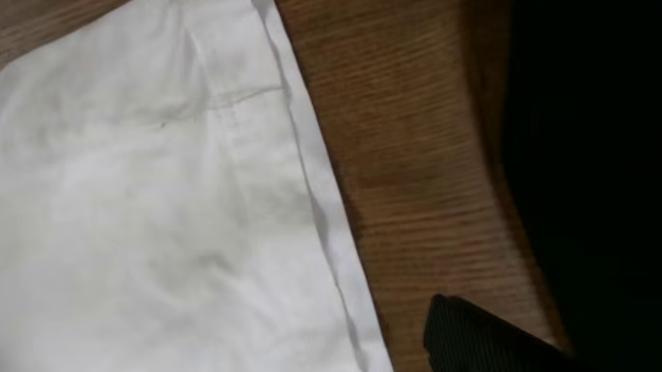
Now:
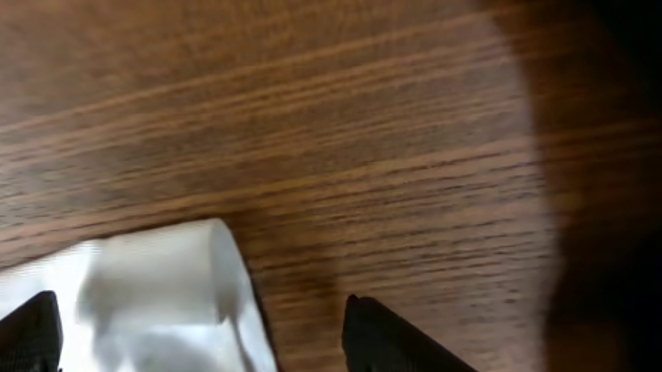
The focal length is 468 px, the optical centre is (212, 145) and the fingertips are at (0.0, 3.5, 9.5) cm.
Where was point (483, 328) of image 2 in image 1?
[421, 4]
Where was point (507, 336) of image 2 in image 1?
[438, 8]
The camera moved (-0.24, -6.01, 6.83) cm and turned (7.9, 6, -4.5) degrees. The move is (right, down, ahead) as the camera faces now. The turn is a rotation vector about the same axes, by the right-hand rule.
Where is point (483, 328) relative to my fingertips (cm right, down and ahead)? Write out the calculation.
In image 1: (421, 4)
Lens distortion: small
Without the rotation = (421, 4) rotated by (-7.9, -6, 4.5) degrees = (367, 90)
Disparity in y = 90 - 328 = -238 px
Pixels from centre = 90 - 145 = -55 px
Depth = (focal length × move down - pixels from centre × move ahead) / disparity = (468 × (-6.01) - (-55) × 6.83) / (-238) = (-2812.68 - (-375.65)) / (-238) = -2437.03 / (-238) = 10.2 cm
Right of the camera = (x - centre x) × depth / focal length = (483 - 212) × 10.2 / 468 = 5.9 cm
Down from the camera = (y - centre y) × depth / focal length = (328 - 145) × 10.2 / 468 = 4.0 cm
Offset = (right, down, depth) - fingertips = (5.9, 4.0, 10.2) - (0.0, 3.5, 9.5) = (5.9, 0.5, 0.7) cm
Would closing now pinch that exact spot? no
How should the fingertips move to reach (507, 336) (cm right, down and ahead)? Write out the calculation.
In image 1: (438, 8)
Lens distortion: small
Without the rotation = (438, 8) rotated by (-7.9, -6, 4.5) degrees = (382, 95)
Disparity in y = 95 - 336 = -241 px
Pixels from centre = 95 - 145 = -50 px
Depth = (focal length × move down - pixels from centre × move ahead) / disparity = (468 × (-6.01) - (-50) × 6.83) / (-241) = (-2812.68 - (-341.5)) / (-241) = -2471.18 / (-241) = 10.3 cm
Right of the camera = (x - centre x) × depth / focal length = (507 - 212) × 10.3 / 468 = 6.5 cm
Down from the camera = (y - centre y) × depth / focal length = (336 - 145) × 10.3 / 468 = 4.2 cm
Offset = (right, down, depth) - fingertips = (6.5, 4.2, 10.3) - (0.0, 3.5, 9.5) = (6.5, 0.7, 0.8) cm
Would closing now pinch that exact spot? no
